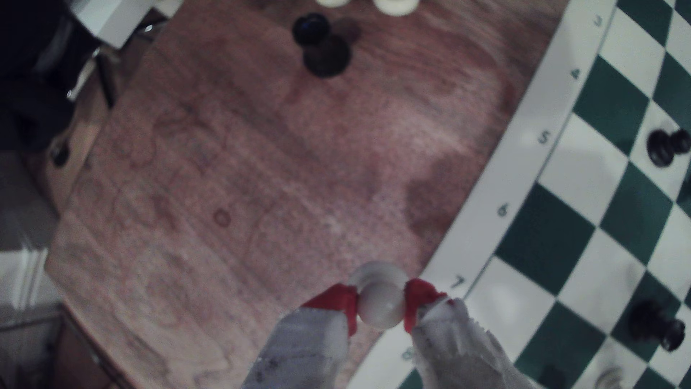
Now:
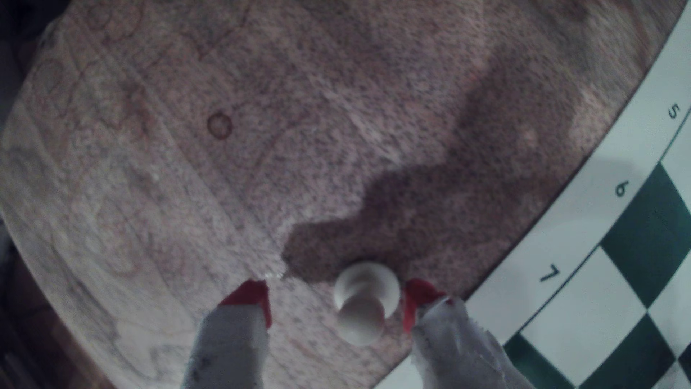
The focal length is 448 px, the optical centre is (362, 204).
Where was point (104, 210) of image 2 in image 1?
[152, 283]
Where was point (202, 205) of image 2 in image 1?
[219, 271]
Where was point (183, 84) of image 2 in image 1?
[194, 193]
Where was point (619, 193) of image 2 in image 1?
[501, 214]
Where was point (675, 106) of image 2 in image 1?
[545, 133]
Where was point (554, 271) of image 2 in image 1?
[460, 280]
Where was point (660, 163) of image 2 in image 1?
[537, 182]
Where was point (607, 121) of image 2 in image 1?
[481, 164]
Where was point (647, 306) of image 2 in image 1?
[555, 294]
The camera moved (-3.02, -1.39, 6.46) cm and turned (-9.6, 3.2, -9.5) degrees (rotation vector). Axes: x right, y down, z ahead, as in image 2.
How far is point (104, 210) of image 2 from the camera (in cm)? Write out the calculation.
In image 1: (152, 283)
Lens distortion: too large to triangulate
Depth by eye ~ 13.0 cm
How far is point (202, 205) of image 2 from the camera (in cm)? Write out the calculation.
In image 1: (219, 271)
Lens distortion: too large to triangulate
Depth by eye ~ 12.7 cm
